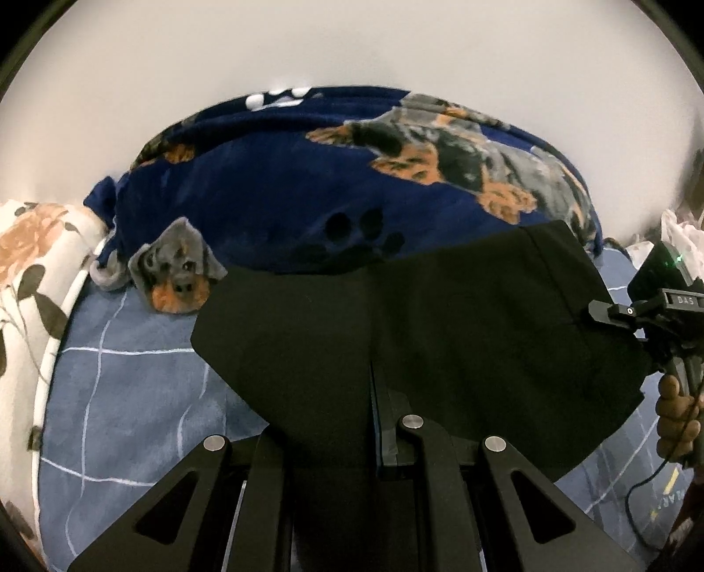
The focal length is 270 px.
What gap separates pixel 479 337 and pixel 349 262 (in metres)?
0.12

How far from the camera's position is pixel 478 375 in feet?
0.49

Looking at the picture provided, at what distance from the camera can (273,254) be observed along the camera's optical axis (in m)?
0.20

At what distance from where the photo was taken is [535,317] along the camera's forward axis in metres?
0.17

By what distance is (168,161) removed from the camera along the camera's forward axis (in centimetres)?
23.5

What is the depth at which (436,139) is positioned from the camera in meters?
0.23

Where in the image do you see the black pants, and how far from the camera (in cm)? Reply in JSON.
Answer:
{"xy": [440, 317], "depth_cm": 17.2}

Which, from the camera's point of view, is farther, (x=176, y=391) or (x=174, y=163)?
(x=174, y=163)

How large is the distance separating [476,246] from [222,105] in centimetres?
31.7

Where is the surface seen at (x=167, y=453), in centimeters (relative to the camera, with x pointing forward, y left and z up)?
(13.5, 13.1, -11.1)

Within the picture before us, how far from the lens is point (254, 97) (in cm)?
23.8

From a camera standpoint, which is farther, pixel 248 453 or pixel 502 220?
pixel 502 220

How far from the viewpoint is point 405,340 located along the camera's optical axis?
160 millimetres

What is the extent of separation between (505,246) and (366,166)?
136mm

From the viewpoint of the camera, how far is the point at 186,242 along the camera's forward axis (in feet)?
0.61

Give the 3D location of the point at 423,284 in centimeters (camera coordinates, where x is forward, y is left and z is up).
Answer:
(18.3, -4.9, 0.9)

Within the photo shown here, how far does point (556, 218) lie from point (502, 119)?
0.647ft

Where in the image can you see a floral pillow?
(31,264)

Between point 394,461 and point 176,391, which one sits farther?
point 176,391
